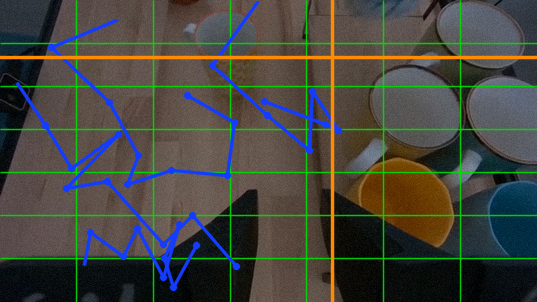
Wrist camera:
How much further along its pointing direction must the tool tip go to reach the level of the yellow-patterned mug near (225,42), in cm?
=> approximately 33.6 cm
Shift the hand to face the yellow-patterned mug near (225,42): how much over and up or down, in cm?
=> left: 7.2 cm and up: 6.8 cm
